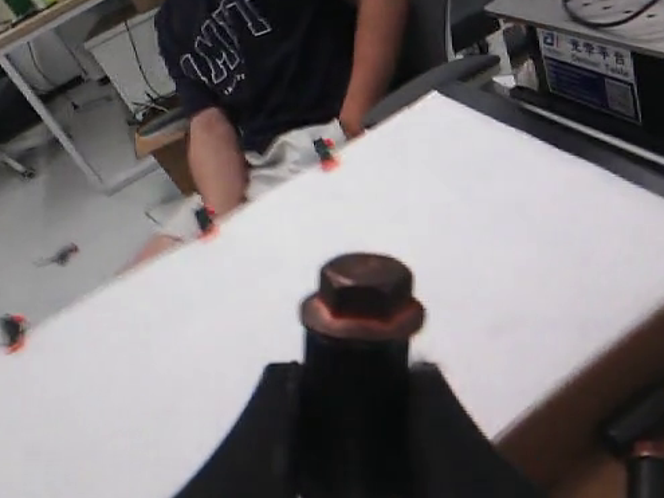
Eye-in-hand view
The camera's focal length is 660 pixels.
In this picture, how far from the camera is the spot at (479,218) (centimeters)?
45.3 cm

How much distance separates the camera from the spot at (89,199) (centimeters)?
236.7 cm

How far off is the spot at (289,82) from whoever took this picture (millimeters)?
1010 mm

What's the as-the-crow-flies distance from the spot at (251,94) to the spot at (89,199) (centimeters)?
152.8 cm

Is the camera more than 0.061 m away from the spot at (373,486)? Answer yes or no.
Yes

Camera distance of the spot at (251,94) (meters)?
1.029 m

